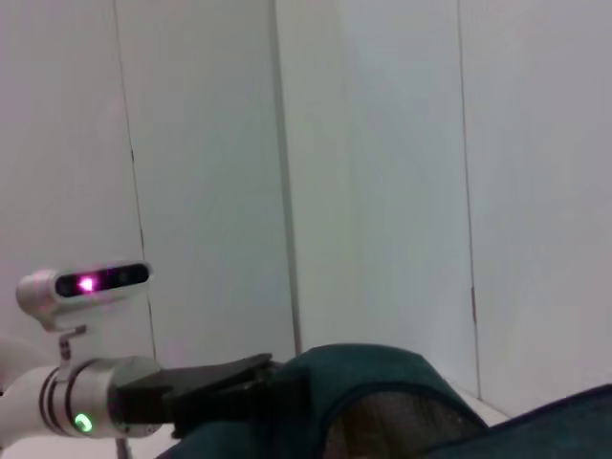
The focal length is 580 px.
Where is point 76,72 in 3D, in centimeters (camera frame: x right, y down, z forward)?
(-53.6, -36.4, 133.1)

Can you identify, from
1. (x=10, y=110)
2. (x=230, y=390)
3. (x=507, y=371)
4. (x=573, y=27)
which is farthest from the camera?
(x=10, y=110)

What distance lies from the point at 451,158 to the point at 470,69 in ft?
0.37

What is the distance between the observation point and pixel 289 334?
151.2cm

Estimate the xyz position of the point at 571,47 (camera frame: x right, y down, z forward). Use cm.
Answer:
(23.6, -16.8, 53.3)

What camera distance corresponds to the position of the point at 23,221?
1354 millimetres

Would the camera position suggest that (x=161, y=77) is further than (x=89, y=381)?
Yes

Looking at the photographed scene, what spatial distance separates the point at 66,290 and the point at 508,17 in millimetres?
503

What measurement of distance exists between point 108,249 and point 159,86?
15.98 inches

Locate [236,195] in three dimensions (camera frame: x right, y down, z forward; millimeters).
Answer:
(-188, -90, 1435)

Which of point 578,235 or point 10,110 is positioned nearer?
point 578,235

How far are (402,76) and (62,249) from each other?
942 millimetres

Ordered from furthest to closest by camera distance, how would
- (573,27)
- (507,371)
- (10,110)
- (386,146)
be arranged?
1. (10,110)
2. (386,146)
3. (507,371)
4. (573,27)

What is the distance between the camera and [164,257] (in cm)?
142.7

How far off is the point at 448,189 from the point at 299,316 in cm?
79.8

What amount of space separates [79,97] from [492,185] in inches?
40.71

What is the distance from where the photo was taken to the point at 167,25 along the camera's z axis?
1352mm

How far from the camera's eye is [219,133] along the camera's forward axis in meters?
1.41

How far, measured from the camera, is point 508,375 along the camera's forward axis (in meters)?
0.68

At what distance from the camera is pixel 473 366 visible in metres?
0.75

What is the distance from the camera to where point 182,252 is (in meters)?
1.43

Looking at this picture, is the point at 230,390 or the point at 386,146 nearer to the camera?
the point at 230,390

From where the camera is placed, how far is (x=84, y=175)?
1.36 metres
